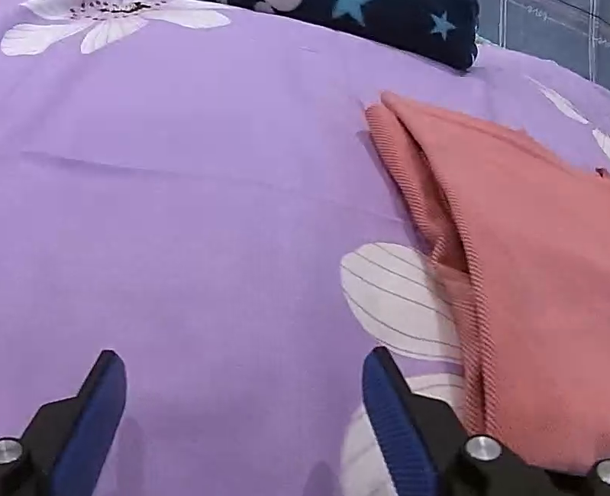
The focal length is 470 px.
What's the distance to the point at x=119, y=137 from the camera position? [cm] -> 21.8 cm
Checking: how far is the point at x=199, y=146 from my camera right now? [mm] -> 229 mm
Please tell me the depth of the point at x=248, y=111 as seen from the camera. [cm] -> 26.9 cm
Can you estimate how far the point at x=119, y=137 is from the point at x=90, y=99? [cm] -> 4.9 cm
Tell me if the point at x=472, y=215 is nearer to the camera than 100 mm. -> no
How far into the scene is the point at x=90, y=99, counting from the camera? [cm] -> 24.1 cm
